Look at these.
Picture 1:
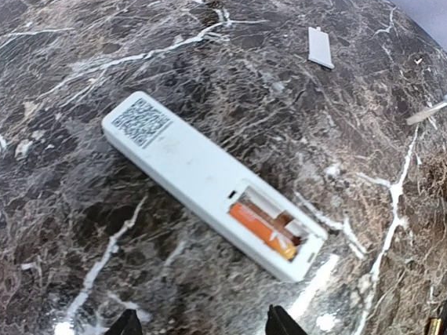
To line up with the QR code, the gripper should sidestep left.
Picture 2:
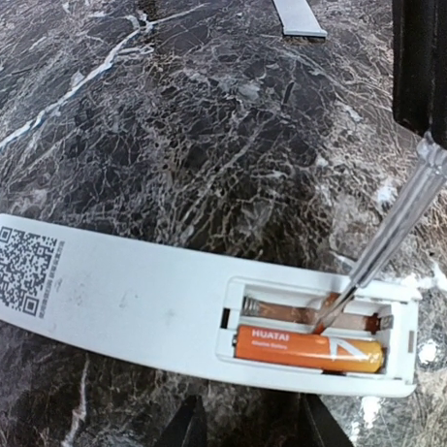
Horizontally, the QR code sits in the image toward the left.
